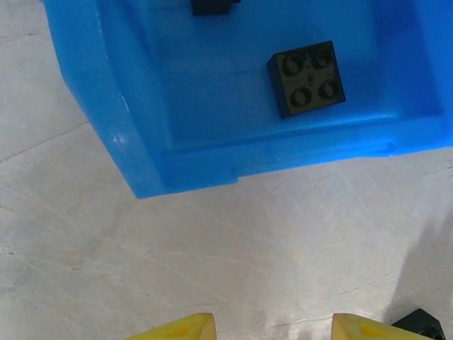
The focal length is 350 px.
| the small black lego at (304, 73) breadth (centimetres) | 3.5 |
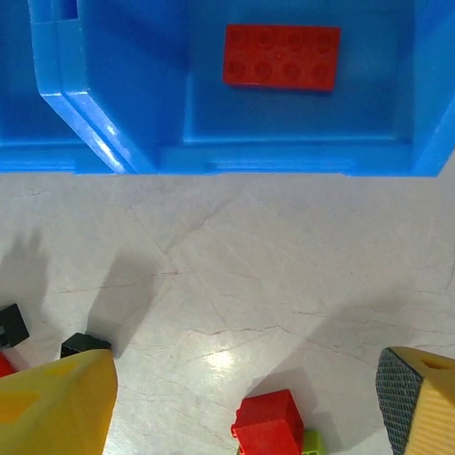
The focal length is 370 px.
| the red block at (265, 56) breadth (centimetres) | 3.3 |
